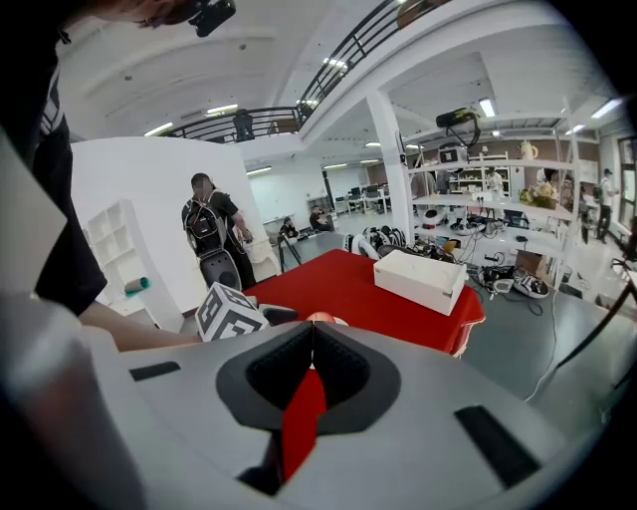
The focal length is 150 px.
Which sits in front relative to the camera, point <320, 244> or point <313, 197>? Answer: point <320, 244>
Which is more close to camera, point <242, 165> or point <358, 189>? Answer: point <242, 165>
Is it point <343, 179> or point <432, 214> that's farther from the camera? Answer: point <343, 179>
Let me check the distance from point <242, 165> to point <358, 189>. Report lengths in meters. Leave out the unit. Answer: 5.27
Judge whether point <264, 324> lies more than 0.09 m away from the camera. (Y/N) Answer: Y.
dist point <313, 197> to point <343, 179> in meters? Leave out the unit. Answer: 2.03
